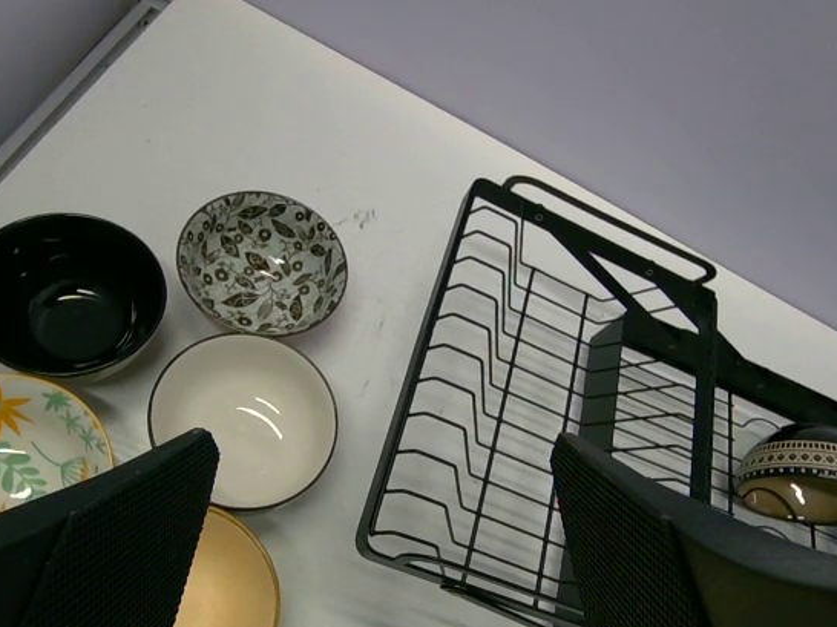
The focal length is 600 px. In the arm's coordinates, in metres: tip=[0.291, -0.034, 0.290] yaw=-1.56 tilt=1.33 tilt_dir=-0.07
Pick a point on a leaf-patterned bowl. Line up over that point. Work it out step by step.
Leaf-patterned bowl: pixel (259, 259)
Going straight down, the gripper lands at: (263, 557)
Gap right in the picture ≈ -0.024 m
Gap up in the picture ≈ 0.228 m
Picture right, in the arm's axes = (cos(yaw), sin(yaw)) = (cos(-1.56), sin(-1.56)) = (0.011, -1.000)
Picture up, in the arm's axes = (-sin(yaw), cos(yaw)) = (1.000, 0.011)
Move = gap right · picture right + gap up · picture up = -0.024 · (0.011, -1.000) + 0.228 · (1.000, 0.011) = (0.228, 0.027) m
New position = tip + move = (0.291, -0.034) + (0.228, 0.027) = (0.519, -0.007) m
Distance to move = √(0.228² + 0.027²) = 0.230 m
Lined up to begin with (within 0.02 m)? 0.230 ≥ 0.02, so no
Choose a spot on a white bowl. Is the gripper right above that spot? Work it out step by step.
White bowl: pixel (249, 390)
Going straight down, the gripper lands at: (263, 557)
Gap right in the picture ≈ -0.019 m
Gap up in the picture ≈ 0.114 m
Picture right, in the arm's axes = (cos(yaw), sin(yaw)) = (cos(-1.56), sin(-1.56)) = (0.011, -1.000)
Picture up, in the arm's axes = (-sin(yaw), cos(yaw)) = (1.000, 0.011)
Move = gap right · picture right + gap up · picture up = -0.019 · (0.011, -1.000) + 0.114 · (1.000, 0.011) = (0.114, 0.020) m
New position = tip + move = (0.291, -0.034) + (0.114, 0.020) = (0.405, -0.014) m
Distance to move = √(0.114² + 0.020²) = 0.116 m
Lined up (within 0.02 m)? 0.116 ≥ 0.02, so no
